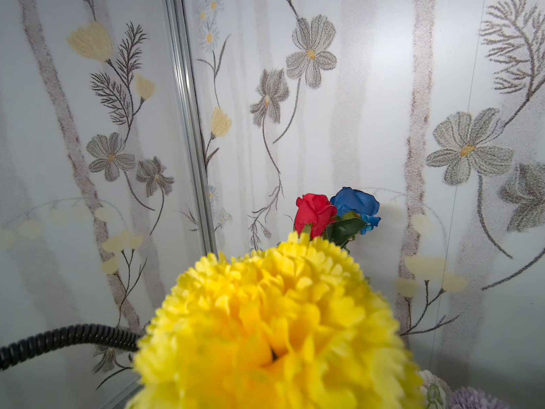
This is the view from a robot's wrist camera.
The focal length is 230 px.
**Estimate the distance between the camera and the point at (344, 72). [centimetres] Return JSON.**
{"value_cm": 39.7}

**Estimate the distance between the camera and the point at (371, 99). [centimetres] Return JSON.**
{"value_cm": 38.4}

**Estimate the distance between the camera and the point at (70, 95). [centimetres] Return JSON.**
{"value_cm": 44.6}

**Estimate the distance between the camera and the point at (237, 80). [centimetres] Return JSON.**
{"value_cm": 53.2}

